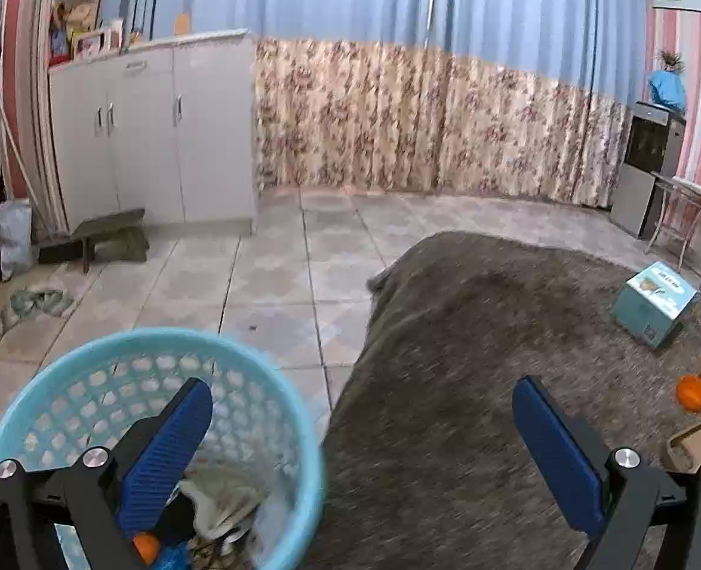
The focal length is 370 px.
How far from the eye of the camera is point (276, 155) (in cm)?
209.3

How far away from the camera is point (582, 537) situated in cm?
14.5

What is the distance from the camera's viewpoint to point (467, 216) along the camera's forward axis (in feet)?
6.825

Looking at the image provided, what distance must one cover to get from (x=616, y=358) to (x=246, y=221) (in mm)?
1601

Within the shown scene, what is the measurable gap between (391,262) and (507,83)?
1.580 metres

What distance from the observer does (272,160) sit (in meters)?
2.104

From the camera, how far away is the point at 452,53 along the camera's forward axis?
1.870m

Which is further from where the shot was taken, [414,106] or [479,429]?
[414,106]

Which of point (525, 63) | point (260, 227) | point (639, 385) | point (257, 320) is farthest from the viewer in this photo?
point (525, 63)

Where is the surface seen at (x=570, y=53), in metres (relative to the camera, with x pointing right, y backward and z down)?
(1.550, -1.887, -1.633)

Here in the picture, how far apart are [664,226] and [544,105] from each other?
1.267m

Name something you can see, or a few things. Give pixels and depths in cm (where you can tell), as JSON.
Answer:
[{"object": "light blue mesh basket", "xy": [61, 369]}, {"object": "small stool", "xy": [110, 233], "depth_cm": 134.6}, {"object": "orange", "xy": [144, 545]}]

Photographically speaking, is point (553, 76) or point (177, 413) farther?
point (553, 76)

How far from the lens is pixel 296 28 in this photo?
1.695 metres

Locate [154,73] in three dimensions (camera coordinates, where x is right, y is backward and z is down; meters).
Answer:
(-0.817, -1.188, -0.866)

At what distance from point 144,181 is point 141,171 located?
5.0cm

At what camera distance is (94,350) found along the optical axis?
10.08 inches

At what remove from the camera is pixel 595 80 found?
196.7cm
